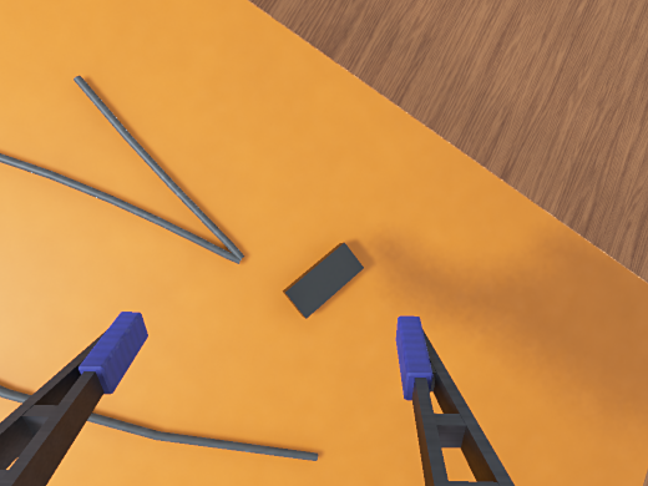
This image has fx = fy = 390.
What's the camera's distance to the block at [323, 279]? Use a full sentence.

The camera's distance to the block at [323, 279] comes out to 21.9 centimeters.

What's the range from the camera to point [491, 201]? Use a full sentence.

The z-distance from the camera to point [491, 201] is 26.1 centimeters.

Please give distance of the block at [323, 279] from point [202, 461]. Use a full sentence.

The block at [323, 279] and point [202, 461] are 11.0 centimeters apart.

Compared to point [81, 297], how much farther from the lens is point [396, 364]? Use a full sentence.

The range offset of point [396, 364] beyond point [81, 297] is 4.1 centimeters.

What's the camera depth reading for point [222, 130]? Use a full sentence.

Point [222, 130] lies at roughly 21.7 centimeters from the camera.

What is the direct line distance between point [81, 297] and point [222, 130]? Use a full sentence.

The straight-line distance between point [81, 297] and point [222, 130] is 10.9 centimeters.

Range to point [202, 461]? Use a full sentence.

From the viewpoint of this photo, point [202, 461] is 20.8 centimeters away.

